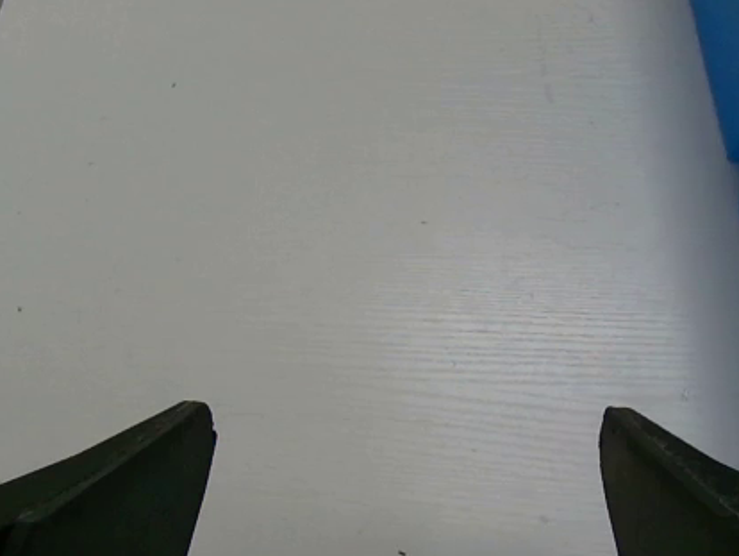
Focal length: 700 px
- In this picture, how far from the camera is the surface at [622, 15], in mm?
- 440 mm
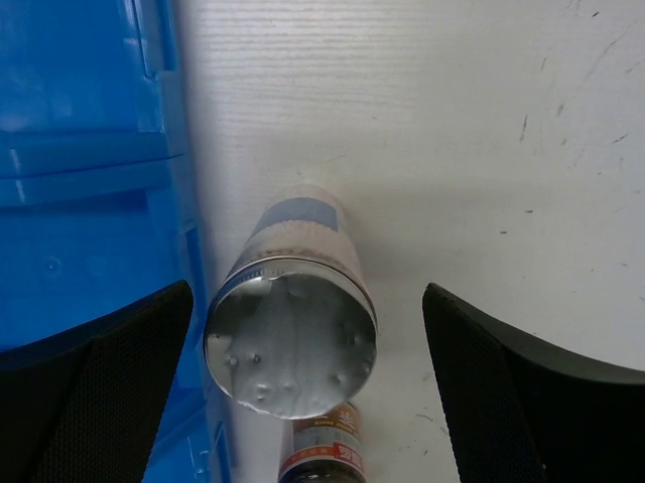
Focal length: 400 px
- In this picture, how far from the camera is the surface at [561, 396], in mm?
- 62 mm
